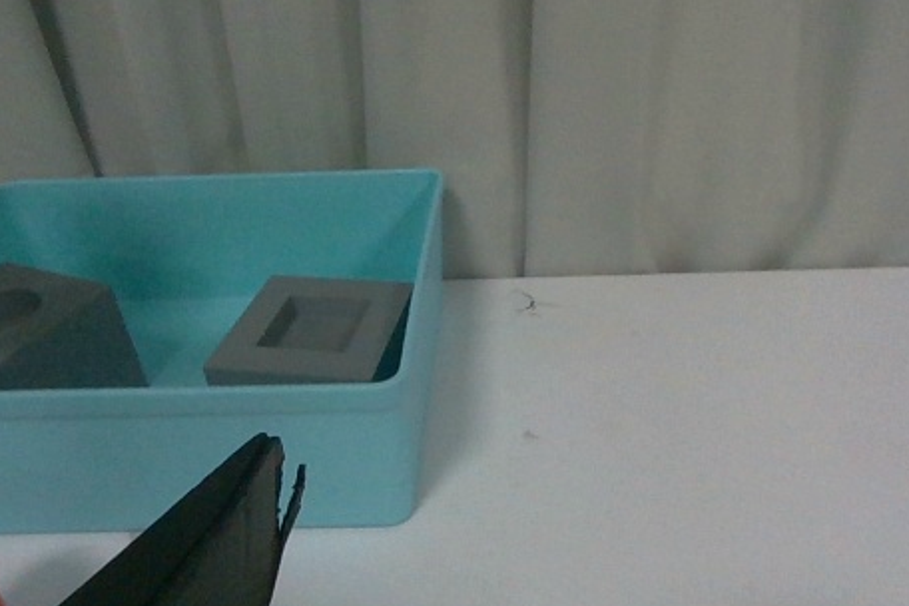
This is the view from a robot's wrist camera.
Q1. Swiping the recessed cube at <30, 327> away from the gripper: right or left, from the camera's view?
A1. Left.

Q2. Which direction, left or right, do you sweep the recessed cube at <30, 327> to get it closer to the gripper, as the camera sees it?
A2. Right.

